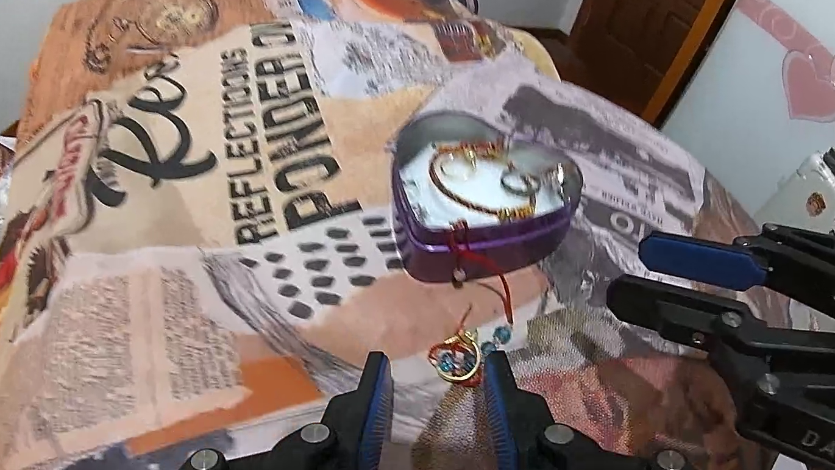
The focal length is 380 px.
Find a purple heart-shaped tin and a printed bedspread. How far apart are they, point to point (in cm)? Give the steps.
Purple heart-shaped tin: pixel (439, 236), depth ≈ 15.3 cm
Printed bedspread: pixel (195, 273), depth ≈ 14.6 cm
Offset in the image plane ≈ 11.3 cm
Depth offset = 15.3 - 14.6 = 0.7 cm
Total distance = √(offset in the image plane² + depth offset²) = √(11.3² + 0.7²) = 11.3 cm
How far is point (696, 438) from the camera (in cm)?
13.4
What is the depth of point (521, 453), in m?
0.073
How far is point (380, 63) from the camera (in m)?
0.294
